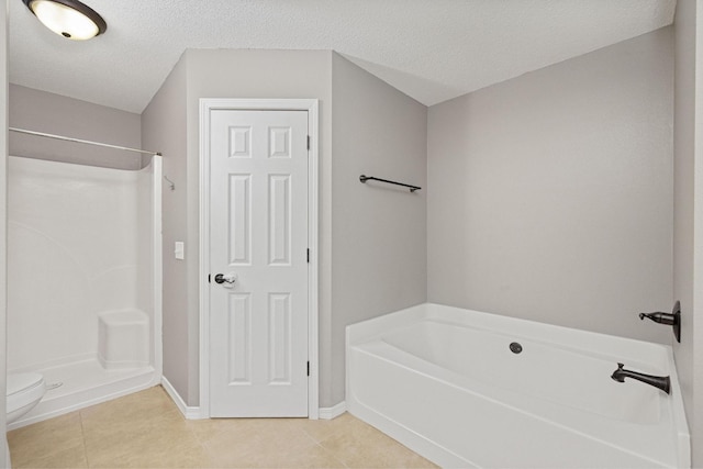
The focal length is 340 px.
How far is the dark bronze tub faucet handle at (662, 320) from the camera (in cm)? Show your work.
Edges: (638, 315), (681, 315)
Real size ≈ 18.5 cm
Apparent size = 681 − 638 = 43 px
Distance from the camera = focal length × real size / apparent size = 340 × 18.5 / 43 = 146.3 cm
